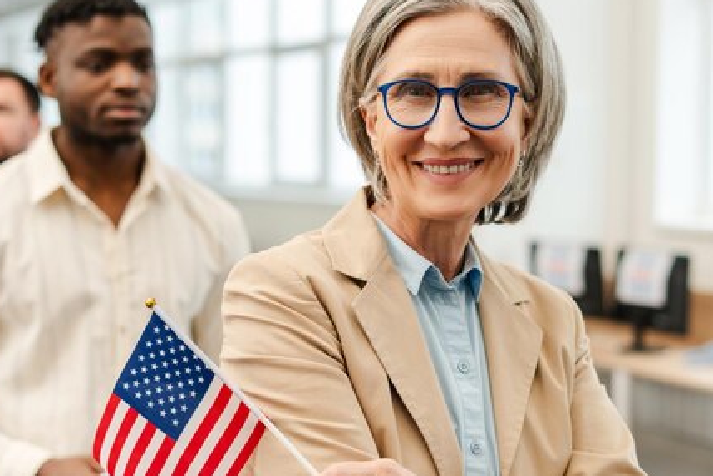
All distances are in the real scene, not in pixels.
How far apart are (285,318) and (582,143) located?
4740 millimetres

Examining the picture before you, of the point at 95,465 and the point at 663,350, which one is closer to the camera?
the point at 95,465

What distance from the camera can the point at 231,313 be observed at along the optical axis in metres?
1.10

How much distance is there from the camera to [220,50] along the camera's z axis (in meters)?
10.4

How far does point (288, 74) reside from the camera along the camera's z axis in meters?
9.49

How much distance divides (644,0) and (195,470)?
4.85 metres

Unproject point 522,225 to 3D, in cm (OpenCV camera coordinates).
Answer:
(84, -6, 531)

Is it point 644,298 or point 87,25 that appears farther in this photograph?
point 644,298

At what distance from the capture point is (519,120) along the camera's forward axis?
3.74ft

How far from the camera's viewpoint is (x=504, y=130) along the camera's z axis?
43.8 inches

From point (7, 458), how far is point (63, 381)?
0.15 metres

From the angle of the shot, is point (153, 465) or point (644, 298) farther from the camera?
point (644, 298)

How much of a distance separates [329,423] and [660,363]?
146 inches

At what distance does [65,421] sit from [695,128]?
4.59 meters

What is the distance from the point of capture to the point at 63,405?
1689mm

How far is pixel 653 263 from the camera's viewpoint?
15.5 ft

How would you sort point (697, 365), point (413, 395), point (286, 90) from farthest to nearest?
point (286, 90)
point (697, 365)
point (413, 395)

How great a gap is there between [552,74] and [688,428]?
454cm

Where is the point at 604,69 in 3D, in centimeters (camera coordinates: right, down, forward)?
(132, -90, 564)

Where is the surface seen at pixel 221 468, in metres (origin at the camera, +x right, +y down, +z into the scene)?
(-0.15, 0.25, 1.15)

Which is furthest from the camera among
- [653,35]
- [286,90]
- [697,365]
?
[286,90]

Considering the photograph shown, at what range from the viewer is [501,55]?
111cm

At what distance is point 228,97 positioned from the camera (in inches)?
409
